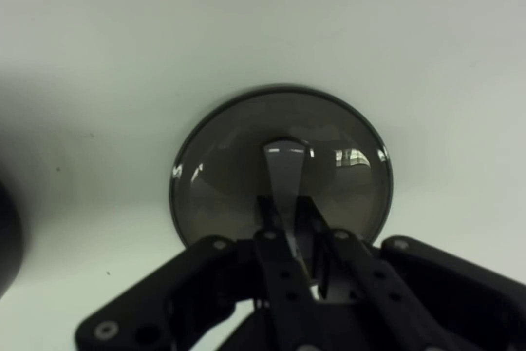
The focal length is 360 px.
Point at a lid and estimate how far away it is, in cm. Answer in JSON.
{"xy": [219, 176], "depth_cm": 18.0}
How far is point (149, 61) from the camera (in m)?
0.167
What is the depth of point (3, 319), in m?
0.219
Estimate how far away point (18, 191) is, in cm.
19.1
